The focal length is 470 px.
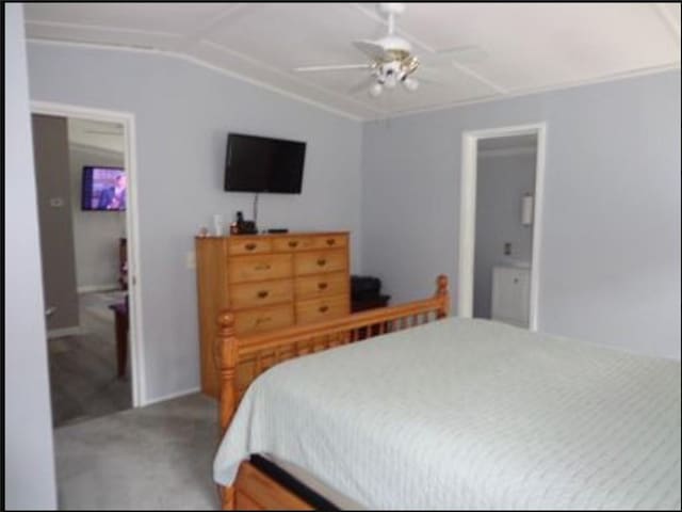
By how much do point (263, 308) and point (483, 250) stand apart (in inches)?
124

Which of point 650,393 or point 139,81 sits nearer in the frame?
point 650,393

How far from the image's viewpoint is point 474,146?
3.90 metres

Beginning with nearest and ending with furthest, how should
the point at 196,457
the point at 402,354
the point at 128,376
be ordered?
the point at 402,354 → the point at 196,457 → the point at 128,376

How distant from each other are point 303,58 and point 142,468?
2636mm

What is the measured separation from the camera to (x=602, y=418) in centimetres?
139

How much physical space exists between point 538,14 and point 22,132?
226 centimetres

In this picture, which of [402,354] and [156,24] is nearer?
[402,354]

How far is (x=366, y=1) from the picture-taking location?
7.47 ft

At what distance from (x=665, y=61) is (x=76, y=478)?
155 inches

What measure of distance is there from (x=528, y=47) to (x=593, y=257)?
145cm

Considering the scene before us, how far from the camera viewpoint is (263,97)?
151 inches

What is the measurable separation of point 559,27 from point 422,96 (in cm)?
148

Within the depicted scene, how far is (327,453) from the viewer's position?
1.53m

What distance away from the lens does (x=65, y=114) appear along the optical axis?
114 inches

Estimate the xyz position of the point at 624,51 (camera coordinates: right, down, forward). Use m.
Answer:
(1.61, -1.16, 2.65)

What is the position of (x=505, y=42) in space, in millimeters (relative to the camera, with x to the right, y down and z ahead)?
(924, -1200, 2621)

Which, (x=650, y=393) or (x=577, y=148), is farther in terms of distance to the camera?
(x=577, y=148)

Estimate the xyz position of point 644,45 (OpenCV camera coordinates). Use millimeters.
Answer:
(1655, -1149, 2549)

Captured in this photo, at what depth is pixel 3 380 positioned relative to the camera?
57.2 inches

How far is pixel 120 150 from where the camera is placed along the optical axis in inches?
229

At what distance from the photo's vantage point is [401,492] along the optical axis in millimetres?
1312

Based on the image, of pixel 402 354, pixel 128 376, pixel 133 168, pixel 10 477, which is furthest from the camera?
pixel 128 376
